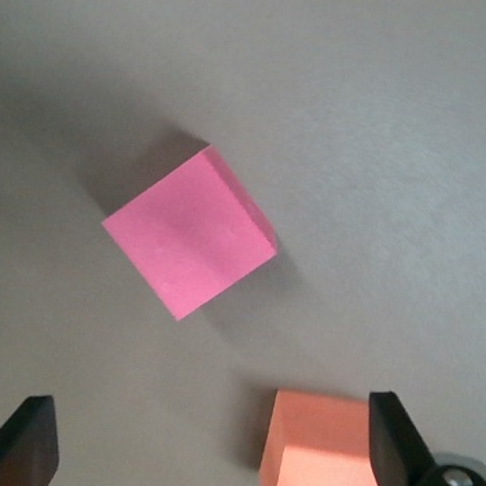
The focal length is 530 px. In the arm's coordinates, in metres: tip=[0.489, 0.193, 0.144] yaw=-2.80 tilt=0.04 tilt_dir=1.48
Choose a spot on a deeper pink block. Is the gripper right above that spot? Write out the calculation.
Deeper pink block: pixel (192, 232)
Spot straight below the gripper: (232, 270)
Error right in the image ≈ -0.016 m
Error up in the image ≈ 0.034 m
Image right, in the arm's axes = (cos(yaw), sin(yaw)) = (cos(-2.80), sin(-2.80)) = (-0.942, -0.335)
Image up, in the arm's axes = (-sin(yaw), cos(yaw)) = (0.335, -0.942)
Move = error right · image right + error up · image up = -0.016 · (-0.942, -0.335) + 0.034 · (0.335, -0.942) = (0.026, -0.027) m
New position = tip + move = (0.489, 0.193) + (0.026, -0.027) = (0.515, 0.166) m
Distance to move = √(0.026² + (-0.027)²) = 0.037 m
Lined up (within 0.02 m)? 0.037 ≥ 0.02, so no
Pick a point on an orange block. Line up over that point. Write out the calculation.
Orange block: pixel (317, 478)
Spot straight below the gripper: (232, 270)
Error right in the image ≈ 0.044 m
Error up in the image ≈ -0.093 m
Image right, in the arm's axes = (cos(yaw), sin(yaw)) = (cos(-2.80), sin(-2.80)) = (-0.942, -0.335)
Image up, in the arm's axes = (-sin(yaw), cos(yaw)) = (0.335, -0.942)
Move = error right · image right + error up · image up = 0.044 · (-0.942, -0.335) + (-0.093) · (0.335, -0.942) = (-0.073, 0.073) m
New position = tip + move = (0.489, 0.193) + (-0.073, 0.073) = (0.416, 0.266) m
Distance to move = √((-0.073)² + 0.073²) = 0.103 m
Already lined up (within 0.02 m)? 0.103 ≥ 0.02, so no
